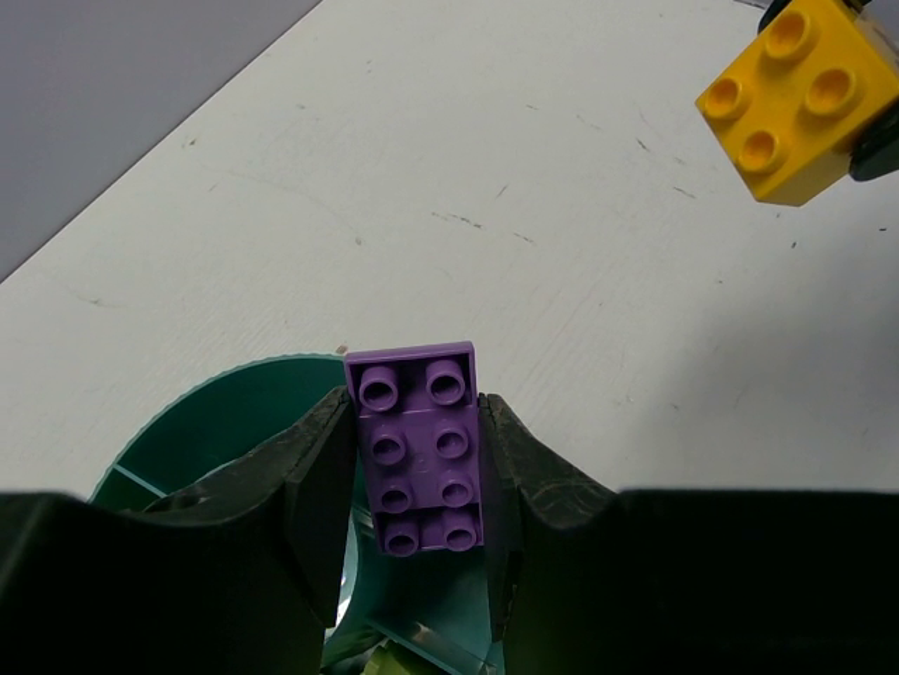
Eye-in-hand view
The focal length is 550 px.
Quick check: fingertips to the yellow brick seen at x=788, y=111, along the approach axis, how far? I need it in millimetres. A rough figure will do.

30 mm

how far is the purple two-by-four brick seen at x=413, y=394 off the gripper centerline, left or right? I need it in millimetres. A rough figure will do.

Left by 1 mm

How much lateral travel brings the tool tip in line with the yellow brick seen at x=788, y=111? I need it in millimetres. A rough figure will do.

Right by 79 mm

At what distance from the camera does the purple two-by-four brick seen at x=413, y=394 appear? I need it in millimetres. A rough figure will do.

138 mm

